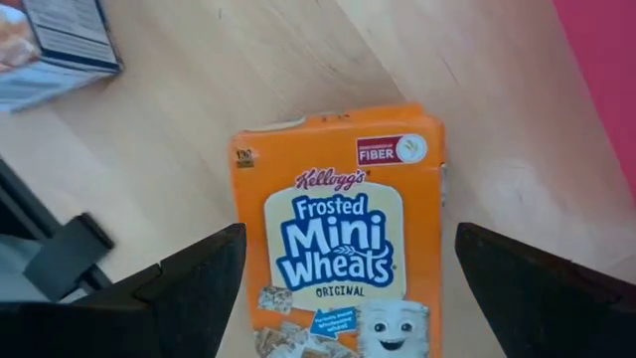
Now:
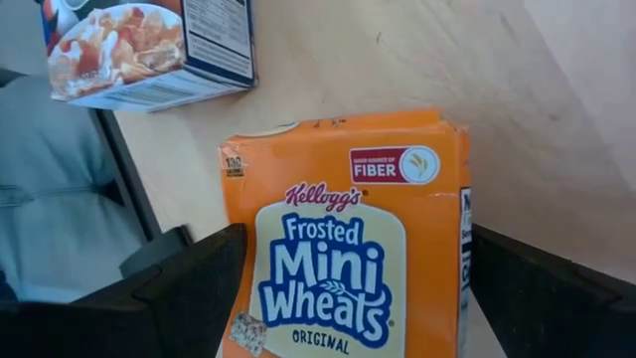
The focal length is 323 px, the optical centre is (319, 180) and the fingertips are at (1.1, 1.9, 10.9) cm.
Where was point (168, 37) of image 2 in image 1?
[15, 32]
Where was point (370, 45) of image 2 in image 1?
[215, 22]
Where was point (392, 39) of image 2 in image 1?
[232, 15]
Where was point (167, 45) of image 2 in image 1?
[16, 40]
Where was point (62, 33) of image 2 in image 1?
out of view
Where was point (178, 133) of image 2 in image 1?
[53, 129]
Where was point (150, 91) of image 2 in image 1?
[9, 88]
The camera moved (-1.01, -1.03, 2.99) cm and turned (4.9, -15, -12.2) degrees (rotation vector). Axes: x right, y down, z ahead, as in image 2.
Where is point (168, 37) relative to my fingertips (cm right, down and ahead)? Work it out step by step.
Same point in image 1: (15, 32)
Lens distortion: small
With the camera's turn undone = (15, 32) rotated by (-4.9, 15, 12.2) degrees = (178, 44)
Disparity in x = 178 − 168 = 10 px
Pixels from centre = 178 − 319 = -141 px
Depth = (focal length × move right − pixels from centre × move ahead) / disparity = (323 × (-1.01) − (-141) × 2.99) / 10 = (-326.23 − (-421.59)) / 10 = 95.36 / 10 = 9.5 cm
Right of the camera = (x − centre x) × depth / focal length = (168 − 319) × 9.5 / 323 = -4.4 cm
Down from the camera = (y − centre y) × depth / focal length = (37 − 180) × 9.5 / 323 = -4.2 cm
From the fingertips = (right, down, depth) − fingertips = (-4.4, -4.2, 9.5) − (1.1, 1.9, 10.9) = (-5.5, -6.1, -1.4) cm
Between the fingers? no
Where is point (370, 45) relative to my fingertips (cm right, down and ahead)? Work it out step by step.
Same point in image 1: (215, 22)
Lens distortion: small
With the camera's turn undone = (215, 22) rotated by (-4.9, 15, 12.2) degrees = (334, 51)
Disparity in x = 334 − 370 = -36 px
Pixels from centre = 334 − 319 = 15 px
Depth = (focal length × move right − pixels from centre × move ahead) / disparity = (323 × (-1.01) − 15 × 2.99) / (-36) = (-326.23 − 44.85) / (-36) = -371.08 / (-36) = 10.3 cm
Right of the camera = (x − centre x) × depth / focal length = (370 − 319) × 10.3 / 323 = 1.6 cm
Down from the camera = (y − centre y) × depth / focal length = (45 − 180) × 10.3 / 323 = -4.3 cm
From the fingertips = (right, down, depth) − fingertips = (1.6, -4.3, 10.3) − (1.1, 1.9, 10.9) = (0.5, -6.2, -0.6) cm
Between the fingers? no
